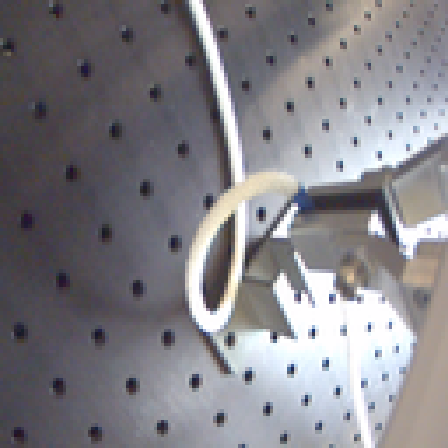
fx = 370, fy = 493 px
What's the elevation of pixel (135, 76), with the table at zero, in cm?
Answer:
0.0 cm
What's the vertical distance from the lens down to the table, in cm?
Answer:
15.1 cm
